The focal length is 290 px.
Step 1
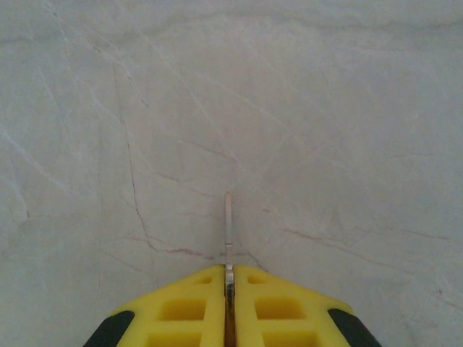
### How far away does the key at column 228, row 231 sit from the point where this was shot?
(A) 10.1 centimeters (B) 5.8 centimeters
A

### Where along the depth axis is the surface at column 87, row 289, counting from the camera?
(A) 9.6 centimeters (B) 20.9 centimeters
A

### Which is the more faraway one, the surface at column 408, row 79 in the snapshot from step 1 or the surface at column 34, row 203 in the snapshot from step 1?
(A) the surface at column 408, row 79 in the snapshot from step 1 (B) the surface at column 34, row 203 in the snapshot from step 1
A

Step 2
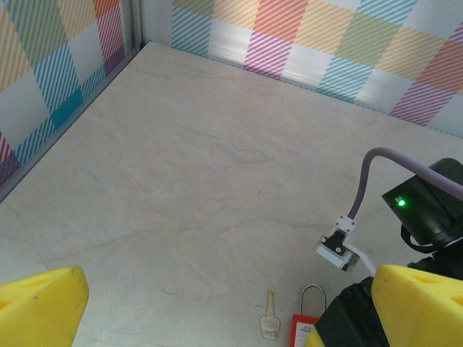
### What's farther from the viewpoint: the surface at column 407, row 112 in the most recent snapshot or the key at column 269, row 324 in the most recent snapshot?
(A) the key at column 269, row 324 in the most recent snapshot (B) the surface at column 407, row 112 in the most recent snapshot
B

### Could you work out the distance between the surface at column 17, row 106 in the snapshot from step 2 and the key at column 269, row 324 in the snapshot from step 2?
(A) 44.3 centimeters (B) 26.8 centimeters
A

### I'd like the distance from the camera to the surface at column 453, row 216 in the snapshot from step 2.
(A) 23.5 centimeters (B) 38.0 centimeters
A

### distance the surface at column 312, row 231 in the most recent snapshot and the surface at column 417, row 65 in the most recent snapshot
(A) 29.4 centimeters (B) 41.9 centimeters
B

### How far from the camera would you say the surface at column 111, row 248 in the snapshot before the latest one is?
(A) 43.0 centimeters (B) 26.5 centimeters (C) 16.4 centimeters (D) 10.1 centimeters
D

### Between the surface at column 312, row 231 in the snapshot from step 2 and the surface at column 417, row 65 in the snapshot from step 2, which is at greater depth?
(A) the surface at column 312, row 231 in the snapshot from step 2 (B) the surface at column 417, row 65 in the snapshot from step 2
B

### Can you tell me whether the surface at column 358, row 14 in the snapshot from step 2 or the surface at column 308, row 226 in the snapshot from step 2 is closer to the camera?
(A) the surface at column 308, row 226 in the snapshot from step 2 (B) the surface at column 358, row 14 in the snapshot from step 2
A

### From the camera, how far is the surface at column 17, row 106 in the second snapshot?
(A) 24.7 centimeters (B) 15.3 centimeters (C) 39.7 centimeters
C

